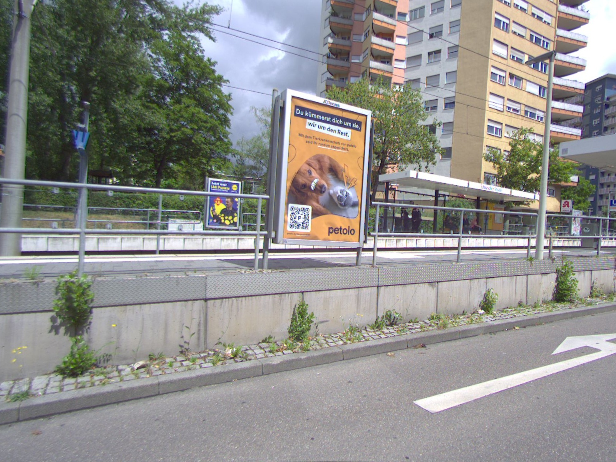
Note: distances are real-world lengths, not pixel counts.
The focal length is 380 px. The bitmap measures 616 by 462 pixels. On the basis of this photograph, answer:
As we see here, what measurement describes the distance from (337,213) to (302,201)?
57 cm

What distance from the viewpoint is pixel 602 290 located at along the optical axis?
8.43m

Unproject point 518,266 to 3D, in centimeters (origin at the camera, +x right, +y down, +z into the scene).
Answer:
(400, 64, 695)

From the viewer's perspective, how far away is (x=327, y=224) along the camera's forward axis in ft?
16.6

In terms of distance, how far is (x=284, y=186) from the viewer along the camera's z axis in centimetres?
478

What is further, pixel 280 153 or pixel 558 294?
pixel 558 294

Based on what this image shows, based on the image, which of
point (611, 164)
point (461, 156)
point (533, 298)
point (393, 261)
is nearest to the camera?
point (393, 261)

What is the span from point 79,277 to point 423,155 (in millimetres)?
38120

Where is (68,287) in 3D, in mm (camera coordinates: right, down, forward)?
(-2207, 505, 3654)

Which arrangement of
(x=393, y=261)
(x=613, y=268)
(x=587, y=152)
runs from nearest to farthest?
(x=393, y=261), (x=613, y=268), (x=587, y=152)

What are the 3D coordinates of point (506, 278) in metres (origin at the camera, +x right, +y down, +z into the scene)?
(3.68, 0.85, 6.78)

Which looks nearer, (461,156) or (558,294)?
(558,294)

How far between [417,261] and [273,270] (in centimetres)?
258

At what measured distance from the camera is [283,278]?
4.70 meters

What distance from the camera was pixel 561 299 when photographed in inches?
292

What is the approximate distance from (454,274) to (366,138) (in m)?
2.64

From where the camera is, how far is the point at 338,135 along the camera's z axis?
16.8 feet

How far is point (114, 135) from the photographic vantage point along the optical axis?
28.4 meters

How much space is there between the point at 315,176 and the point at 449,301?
3.07 meters

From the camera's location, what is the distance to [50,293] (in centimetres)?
364

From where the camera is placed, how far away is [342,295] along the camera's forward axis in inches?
202

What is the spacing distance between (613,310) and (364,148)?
5981 millimetres

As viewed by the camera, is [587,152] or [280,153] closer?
[280,153]
